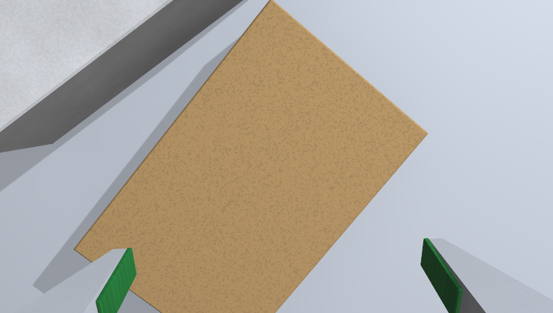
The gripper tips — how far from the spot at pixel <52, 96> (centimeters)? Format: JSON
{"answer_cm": 10}
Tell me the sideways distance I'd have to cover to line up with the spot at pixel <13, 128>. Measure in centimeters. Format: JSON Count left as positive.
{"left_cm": 10}
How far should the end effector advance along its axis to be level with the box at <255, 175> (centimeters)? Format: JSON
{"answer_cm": 5}
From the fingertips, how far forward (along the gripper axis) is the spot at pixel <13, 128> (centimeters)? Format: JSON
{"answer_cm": 3}
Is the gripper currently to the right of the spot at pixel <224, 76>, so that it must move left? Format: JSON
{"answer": true}
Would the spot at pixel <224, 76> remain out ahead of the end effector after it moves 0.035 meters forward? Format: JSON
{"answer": true}
